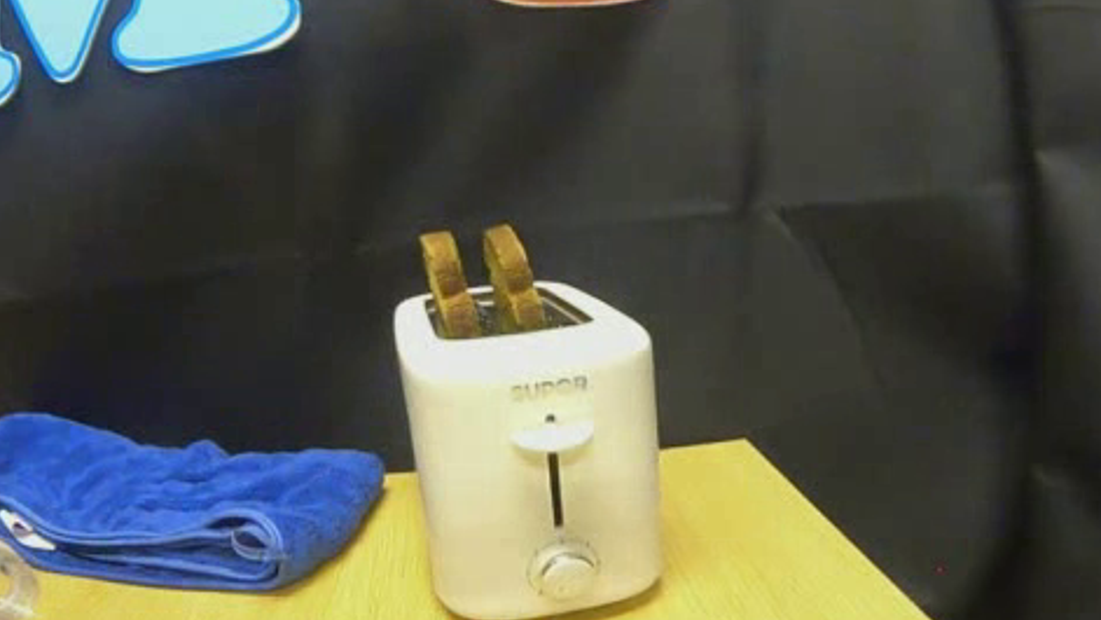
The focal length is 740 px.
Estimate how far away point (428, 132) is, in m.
0.538
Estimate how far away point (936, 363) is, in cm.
50.2
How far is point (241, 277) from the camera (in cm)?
54.4
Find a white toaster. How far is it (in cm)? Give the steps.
Location: (529, 403)
Endpoints: (416, 463), (655, 436)
Size in pixels = sqrt((655 - 416)^2 + (463 - 436)^2) = 241 px
Physical size: about 11.5 cm
Depth = focal length * physical size / size in pixels = 740 * 11.5 / 241 = 35.3 cm
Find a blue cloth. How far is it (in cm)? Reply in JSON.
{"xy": [195, 513], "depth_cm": 44.8}
